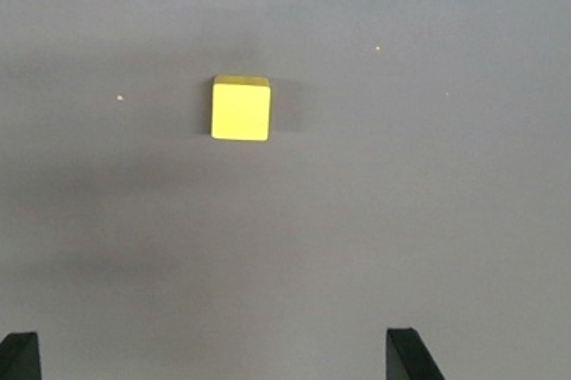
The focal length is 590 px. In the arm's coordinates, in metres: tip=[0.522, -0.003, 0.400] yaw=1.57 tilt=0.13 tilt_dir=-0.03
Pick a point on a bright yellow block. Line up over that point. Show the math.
Bright yellow block: at (240, 98)
Spot straight below the gripper: (237, 97)
Gap right in the image ≈ 0.003 m
Gap up in the image ≈ -0.001 m
Image right, in the arm's axes = (cos(yaw), sin(yaw)) = (cos(1.57), sin(1.57)) = (0.001, 1.000)
Image up, in the arm's axes = (-sin(yaw), cos(yaw)) = (-1.000, 0.001)
Move = gap right × image right + gap up × image up = 0.003 × (0.001, 1.000) + (-0.001) × (-1.000, 0.001) = (0.001, 0.003) m
Target = tip + move = (0.522, -0.003) + (0.001, 0.003) = (0.523, 0.000) m
Distance to move = √(0.001² + 0.003²) = 0.003 m
Lined up already (within 0.02 m)? 0.003 < 0.02, so yes
